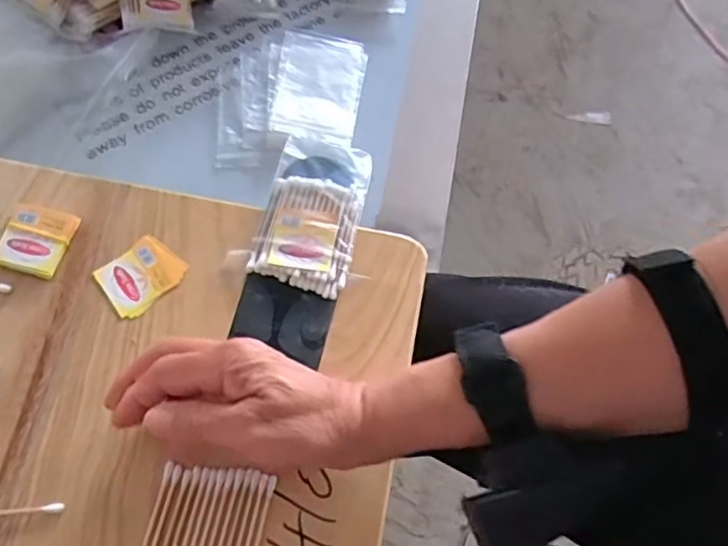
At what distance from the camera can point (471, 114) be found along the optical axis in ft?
3.718

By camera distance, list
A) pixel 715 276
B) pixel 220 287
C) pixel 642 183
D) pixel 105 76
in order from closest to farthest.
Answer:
pixel 715 276
pixel 220 287
pixel 105 76
pixel 642 183

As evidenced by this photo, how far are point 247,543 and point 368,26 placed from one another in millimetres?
438

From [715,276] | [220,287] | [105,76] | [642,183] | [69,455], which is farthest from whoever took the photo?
[642,183]

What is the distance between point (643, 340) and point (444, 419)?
93mm

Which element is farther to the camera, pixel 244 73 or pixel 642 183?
pixel 642 183

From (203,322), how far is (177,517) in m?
0.116

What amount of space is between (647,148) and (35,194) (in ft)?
3.326

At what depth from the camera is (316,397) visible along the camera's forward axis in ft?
1.025

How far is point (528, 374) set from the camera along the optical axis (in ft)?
0.969

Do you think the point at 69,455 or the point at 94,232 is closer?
the point at 69,455

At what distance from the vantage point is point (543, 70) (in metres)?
1.205

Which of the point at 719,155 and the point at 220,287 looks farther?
the point at 719,155

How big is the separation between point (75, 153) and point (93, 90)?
0.056m

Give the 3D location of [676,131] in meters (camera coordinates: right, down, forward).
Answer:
(0.531, -0.242, 1.146)

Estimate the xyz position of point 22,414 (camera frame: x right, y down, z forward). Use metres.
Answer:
(-0.202, 0.084, 0.362)

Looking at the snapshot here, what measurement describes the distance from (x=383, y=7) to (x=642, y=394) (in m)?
0.425

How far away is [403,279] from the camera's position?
1.377 ft

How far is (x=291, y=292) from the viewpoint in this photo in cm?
40.9

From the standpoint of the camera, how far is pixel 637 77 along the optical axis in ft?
3.932

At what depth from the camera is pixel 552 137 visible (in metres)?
1.133

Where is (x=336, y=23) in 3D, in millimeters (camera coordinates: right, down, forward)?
(-25, -223, 576)

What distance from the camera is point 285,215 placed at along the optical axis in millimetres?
422
